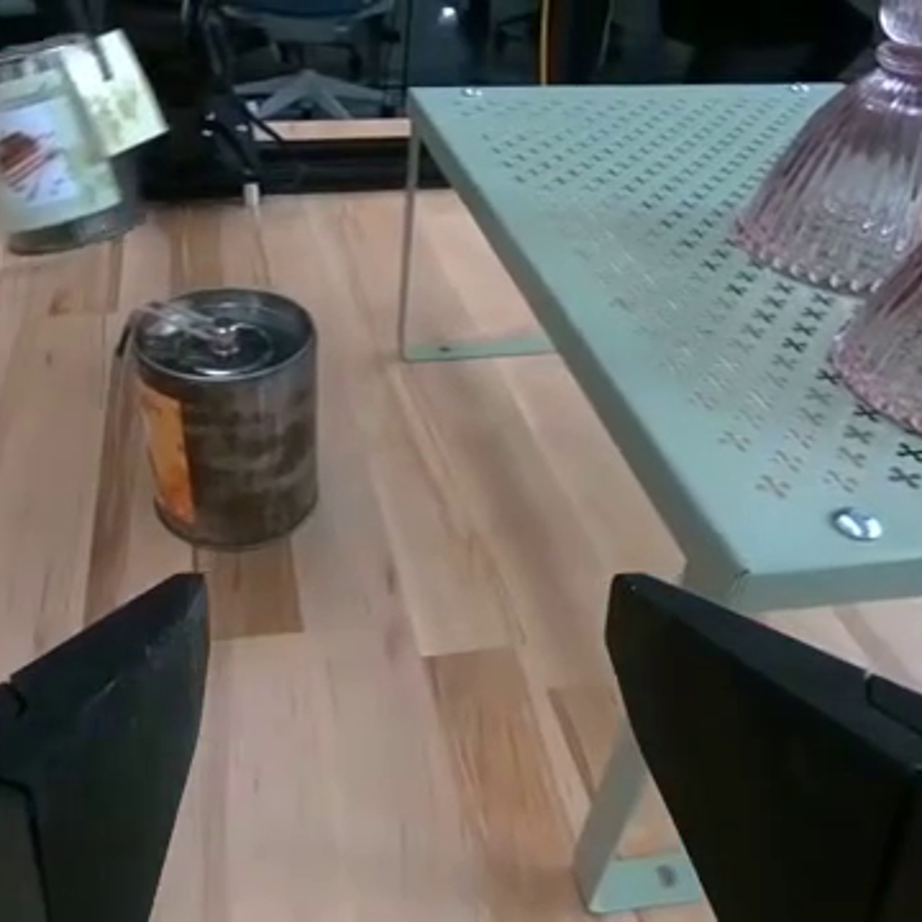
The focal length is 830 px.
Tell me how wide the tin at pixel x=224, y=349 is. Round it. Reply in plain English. Roughly 3 in.
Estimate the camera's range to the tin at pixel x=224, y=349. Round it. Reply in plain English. Around 13 in.
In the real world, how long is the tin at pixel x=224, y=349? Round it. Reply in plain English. I'd put the tin at pixel x=224, y=349 at 4 in.
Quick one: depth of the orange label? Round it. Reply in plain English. The orange label sits about 13 in away.
